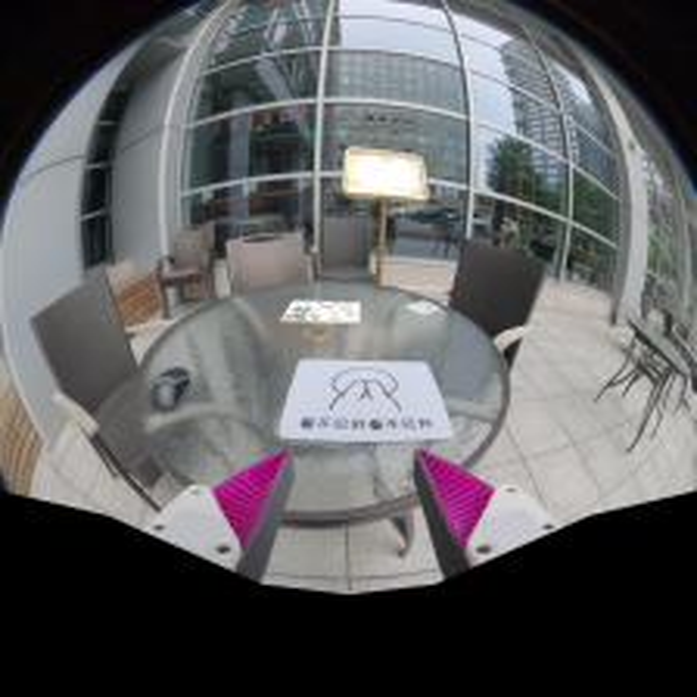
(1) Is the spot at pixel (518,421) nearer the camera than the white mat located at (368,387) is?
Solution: No
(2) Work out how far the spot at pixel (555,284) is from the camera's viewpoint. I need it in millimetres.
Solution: 3071
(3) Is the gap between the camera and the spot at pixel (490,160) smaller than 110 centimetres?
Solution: No
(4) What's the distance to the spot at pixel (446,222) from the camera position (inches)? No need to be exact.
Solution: 114
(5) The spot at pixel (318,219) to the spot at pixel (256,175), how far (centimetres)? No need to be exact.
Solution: 98
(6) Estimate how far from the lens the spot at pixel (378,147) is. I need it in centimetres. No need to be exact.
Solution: 240
